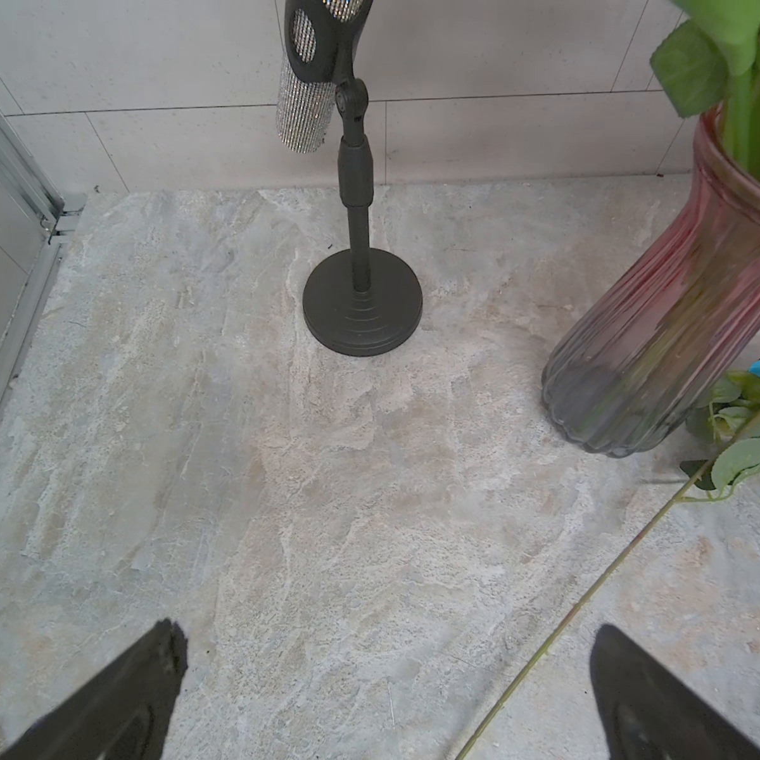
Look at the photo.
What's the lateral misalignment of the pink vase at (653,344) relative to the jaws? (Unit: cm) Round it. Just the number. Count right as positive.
16
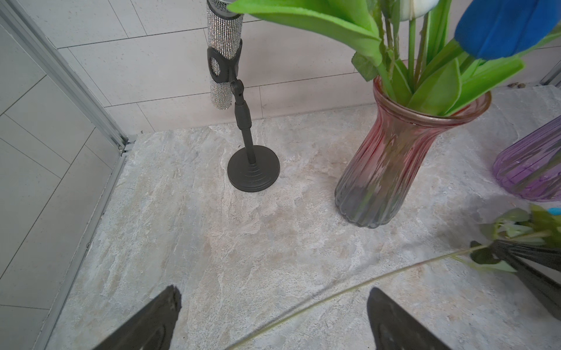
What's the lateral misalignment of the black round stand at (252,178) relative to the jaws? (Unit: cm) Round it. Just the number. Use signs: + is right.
-4
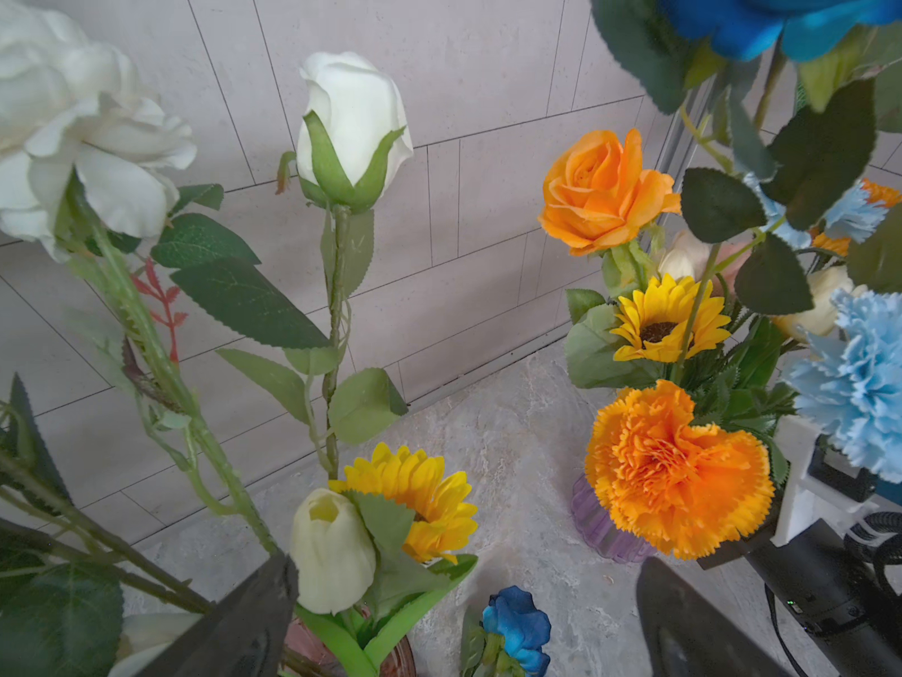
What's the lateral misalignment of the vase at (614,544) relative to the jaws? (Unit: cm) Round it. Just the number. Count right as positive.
16
